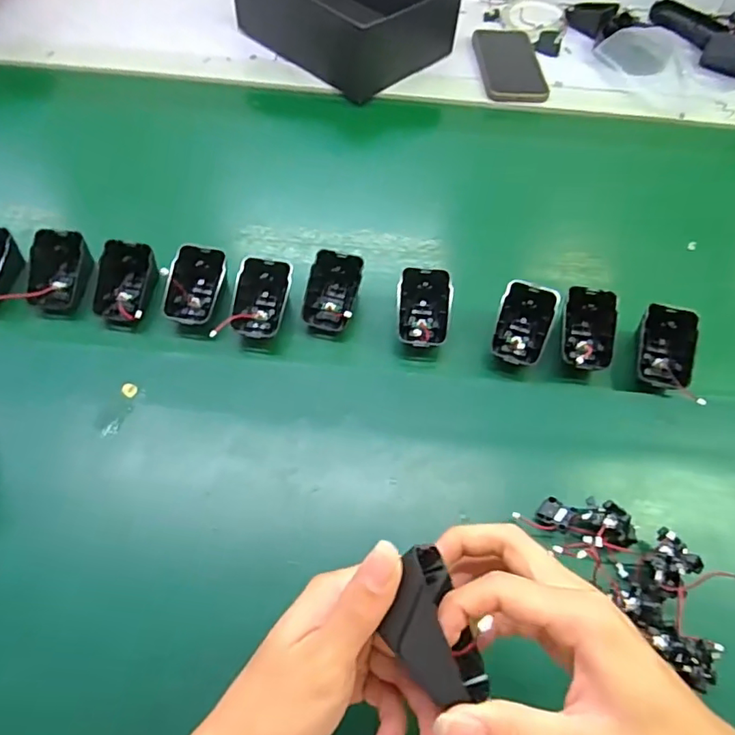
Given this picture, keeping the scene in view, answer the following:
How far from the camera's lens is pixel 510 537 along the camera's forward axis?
0.278 meters

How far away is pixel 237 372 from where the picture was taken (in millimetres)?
460

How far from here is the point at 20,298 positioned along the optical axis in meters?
0.465

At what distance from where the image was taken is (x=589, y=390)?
1.534 ft

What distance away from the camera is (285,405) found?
0.440 m

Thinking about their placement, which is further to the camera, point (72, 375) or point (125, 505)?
point (72, 375)

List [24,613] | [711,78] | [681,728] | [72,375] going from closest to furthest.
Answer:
[681,728] < [24,613] < [72,375] < [711,78]

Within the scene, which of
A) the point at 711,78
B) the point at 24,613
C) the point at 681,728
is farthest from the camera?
the point at 711,78

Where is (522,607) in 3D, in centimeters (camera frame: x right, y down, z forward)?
(6.9, 10.7, 24.0)

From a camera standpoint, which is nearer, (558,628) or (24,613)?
(558,628)

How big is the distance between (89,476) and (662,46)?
2.764 ft

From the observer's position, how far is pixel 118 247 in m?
0.465

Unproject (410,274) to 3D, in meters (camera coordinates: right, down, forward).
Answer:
(0.037, -0.080, 0.464)

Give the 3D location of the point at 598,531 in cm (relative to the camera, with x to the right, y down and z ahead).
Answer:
(15.9, 11.3, 37.0)

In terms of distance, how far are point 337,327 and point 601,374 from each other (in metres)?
0.234

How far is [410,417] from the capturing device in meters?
0.443

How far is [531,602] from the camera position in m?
0.239

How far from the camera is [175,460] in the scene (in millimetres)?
407

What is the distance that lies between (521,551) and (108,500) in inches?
11.54

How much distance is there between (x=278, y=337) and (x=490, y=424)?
197mm

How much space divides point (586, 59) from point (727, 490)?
0.591 meters

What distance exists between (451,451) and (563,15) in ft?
2.341

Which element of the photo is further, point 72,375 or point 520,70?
point 520,70
